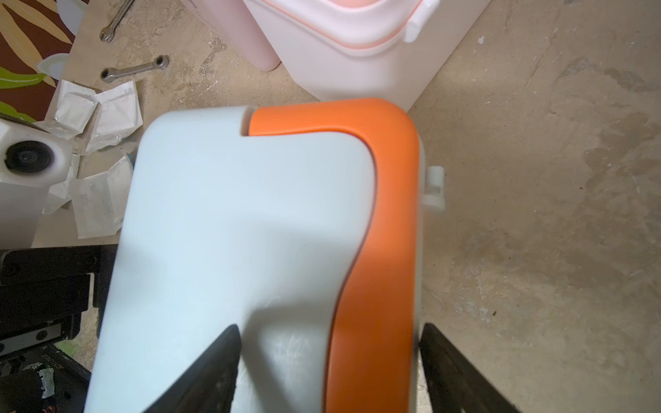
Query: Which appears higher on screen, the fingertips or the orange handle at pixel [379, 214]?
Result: The orange handle at pixel [379, 214] is higher in the photo.
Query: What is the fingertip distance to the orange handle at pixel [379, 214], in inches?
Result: About 2 in from the orange handle at pixel [379, 214].
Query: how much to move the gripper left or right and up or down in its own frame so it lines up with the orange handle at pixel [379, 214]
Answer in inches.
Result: To line the gripper up with the orange handle at pixel [379, 214] in its own frame, it should move 1 in to the right and 2 in up.
